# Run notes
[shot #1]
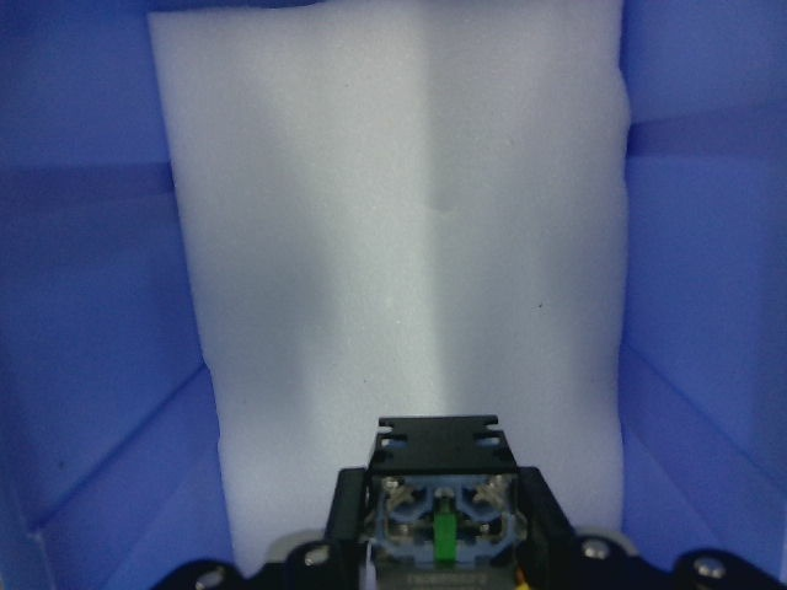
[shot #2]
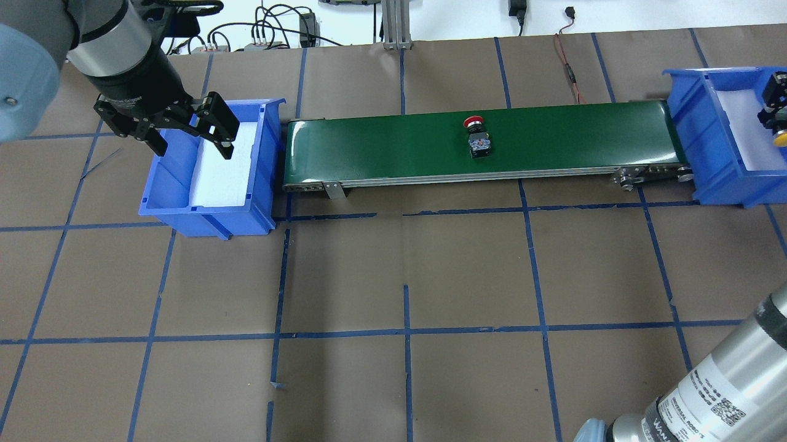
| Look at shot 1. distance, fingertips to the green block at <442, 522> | 25 millimeters |
